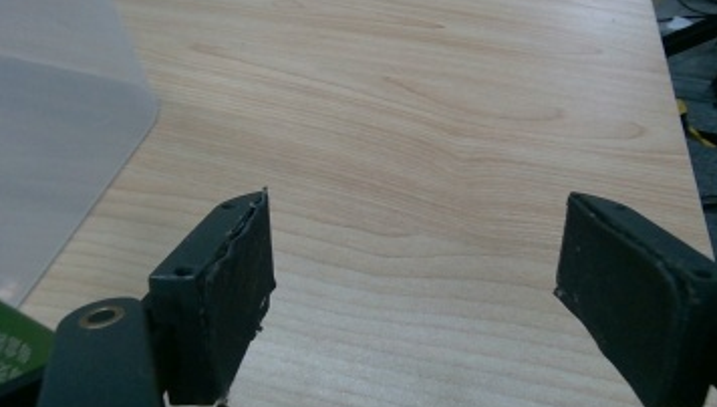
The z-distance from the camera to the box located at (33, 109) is 16 cm.
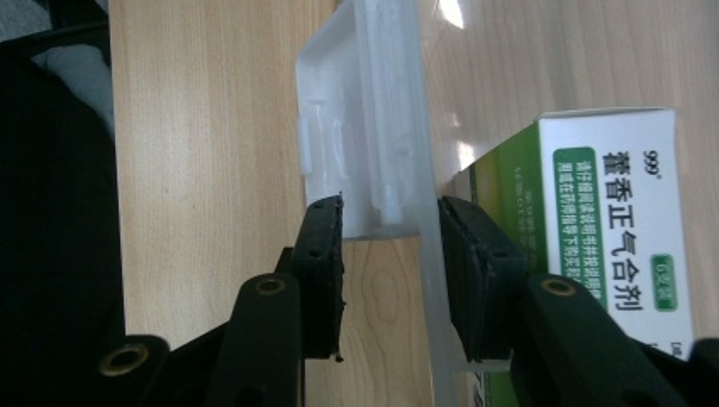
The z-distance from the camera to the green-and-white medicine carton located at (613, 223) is 8 cm.
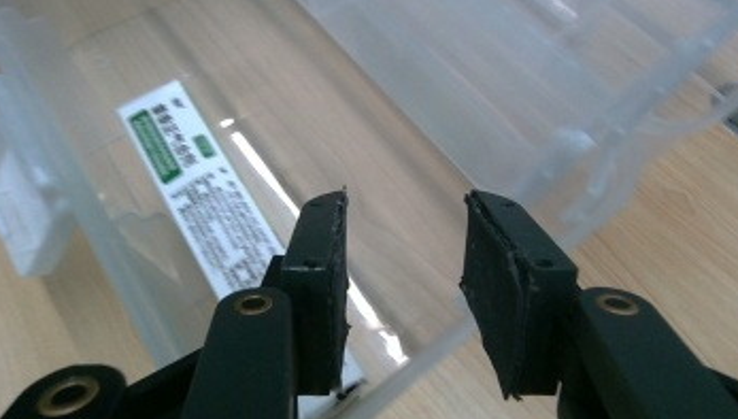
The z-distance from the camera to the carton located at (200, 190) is 17 cm.
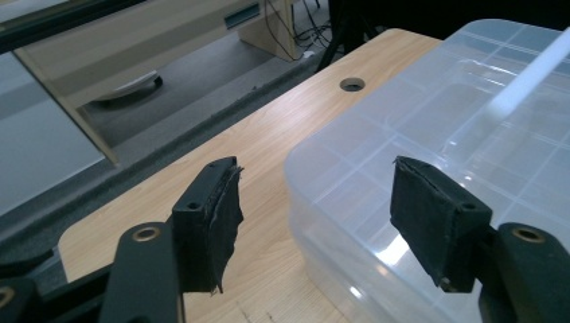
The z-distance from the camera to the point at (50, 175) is 122 cm.
